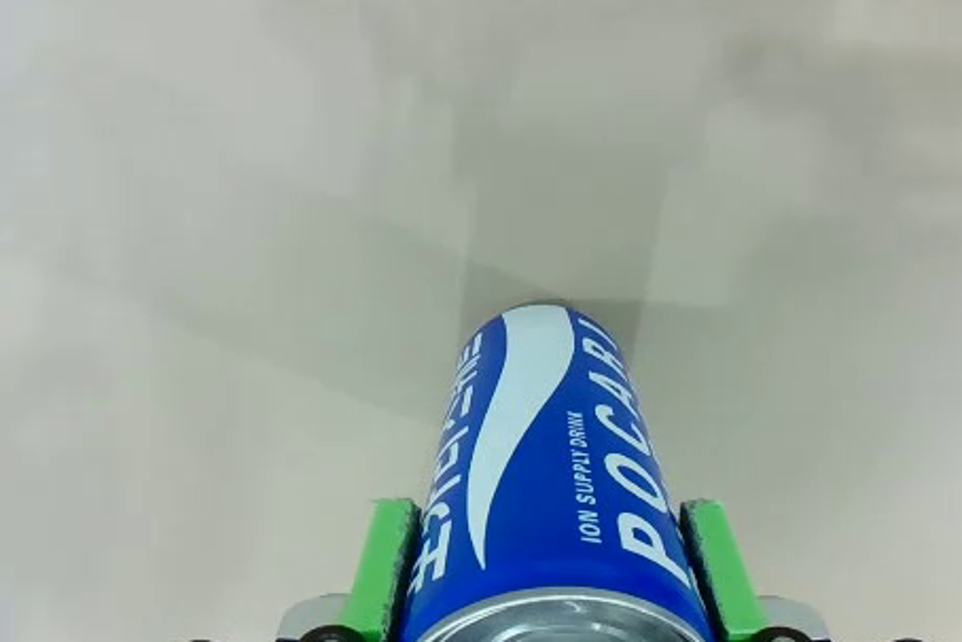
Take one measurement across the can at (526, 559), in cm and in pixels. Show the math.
Physical size ≈ 4.2 cm
Edge pixels: (418, 559), (685, 559)
Apparent size = 685 − 418 = 267 px
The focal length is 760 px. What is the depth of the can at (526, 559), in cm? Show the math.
Depth = focal length × physical size / apparent size = 760 × 4.2 / 267 = 12.0 cm
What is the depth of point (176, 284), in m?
0.204
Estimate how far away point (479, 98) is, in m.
0.198
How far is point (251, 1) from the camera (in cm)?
18.0
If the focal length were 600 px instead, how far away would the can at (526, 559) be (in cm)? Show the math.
Depth = focal length × physical size / apparent size = 600 × 4.2 / 267 = 9.4 cm
